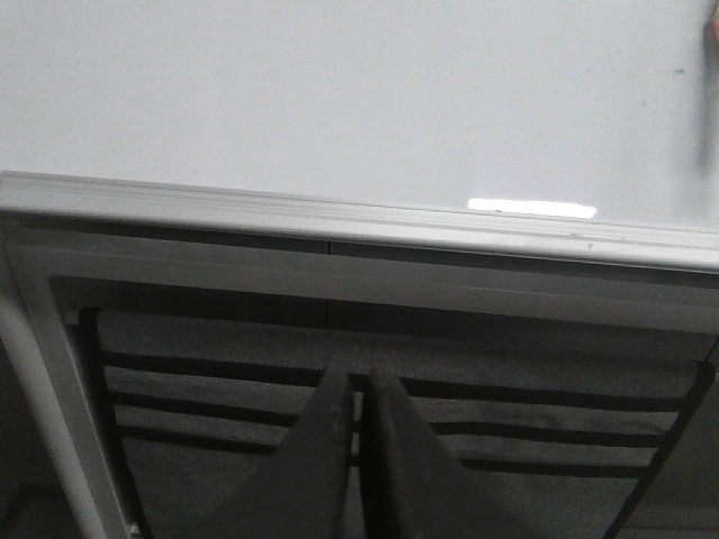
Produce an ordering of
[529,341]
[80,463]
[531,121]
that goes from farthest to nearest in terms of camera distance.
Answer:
[80,463] > [529,341] > [531,121]

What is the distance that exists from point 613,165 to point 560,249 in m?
0.047

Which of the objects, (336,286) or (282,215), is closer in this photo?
(282,215)

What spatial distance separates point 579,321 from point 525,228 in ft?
0.347

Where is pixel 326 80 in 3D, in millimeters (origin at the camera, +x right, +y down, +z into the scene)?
(-16, -80, 265)

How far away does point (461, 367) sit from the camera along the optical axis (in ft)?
1.200

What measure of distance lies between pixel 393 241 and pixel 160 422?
254 millimetres

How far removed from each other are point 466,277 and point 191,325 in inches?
7.21

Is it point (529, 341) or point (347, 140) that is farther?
point (529, 341)

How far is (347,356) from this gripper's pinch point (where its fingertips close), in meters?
0.256

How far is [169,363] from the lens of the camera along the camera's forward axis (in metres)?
0.376

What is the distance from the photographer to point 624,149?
26.4 cm

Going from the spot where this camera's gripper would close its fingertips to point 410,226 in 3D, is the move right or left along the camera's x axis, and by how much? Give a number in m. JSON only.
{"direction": "right", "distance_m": 0.025}

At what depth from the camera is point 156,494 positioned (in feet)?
1.553

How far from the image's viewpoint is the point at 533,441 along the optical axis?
40.2 cm

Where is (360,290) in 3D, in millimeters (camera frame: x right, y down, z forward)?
(0, 25, 320)

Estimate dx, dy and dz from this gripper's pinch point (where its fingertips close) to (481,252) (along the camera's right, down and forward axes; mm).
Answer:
(59, -31, 150)

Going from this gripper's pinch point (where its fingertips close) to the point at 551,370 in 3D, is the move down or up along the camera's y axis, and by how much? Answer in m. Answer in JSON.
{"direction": "down", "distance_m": 0.047}

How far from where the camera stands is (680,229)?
0.266m

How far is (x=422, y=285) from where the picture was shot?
0.309 m

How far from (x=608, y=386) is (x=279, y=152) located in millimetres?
265

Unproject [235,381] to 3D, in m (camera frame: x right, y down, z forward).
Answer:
(-0.085, 0.092, 0.379)

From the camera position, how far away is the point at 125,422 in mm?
415

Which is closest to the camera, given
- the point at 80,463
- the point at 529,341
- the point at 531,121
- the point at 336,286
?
the point at 531,121

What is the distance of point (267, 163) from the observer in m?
0.268

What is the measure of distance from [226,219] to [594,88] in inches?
7.30

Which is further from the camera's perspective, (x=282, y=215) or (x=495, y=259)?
(x=495, y=259)
